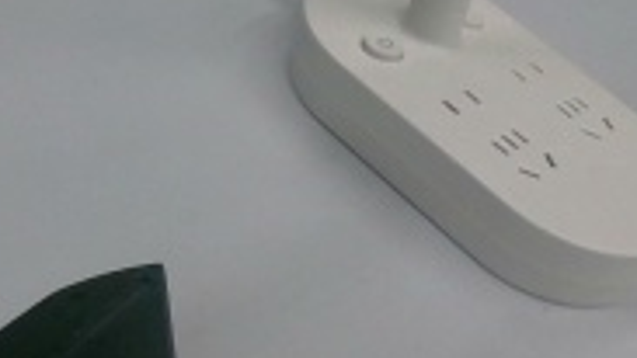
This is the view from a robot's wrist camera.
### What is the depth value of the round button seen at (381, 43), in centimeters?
28.7 cm

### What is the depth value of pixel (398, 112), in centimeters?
26.5 cm

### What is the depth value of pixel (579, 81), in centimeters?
30.6 cm

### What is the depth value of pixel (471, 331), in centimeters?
24.0 cm

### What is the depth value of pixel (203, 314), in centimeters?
22.7 cm

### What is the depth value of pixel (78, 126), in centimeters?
27.1 cm

